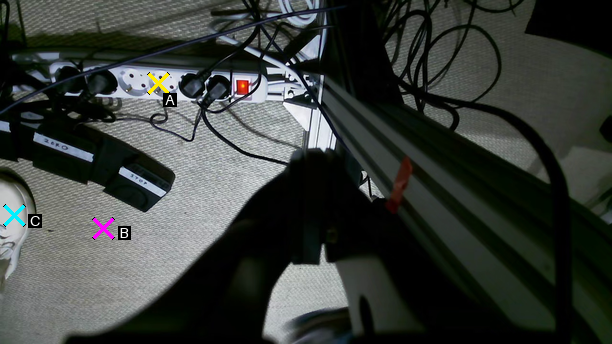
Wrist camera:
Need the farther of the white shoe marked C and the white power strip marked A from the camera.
white shoe

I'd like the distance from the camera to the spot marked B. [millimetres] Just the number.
630

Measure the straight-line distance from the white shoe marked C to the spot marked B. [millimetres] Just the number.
157

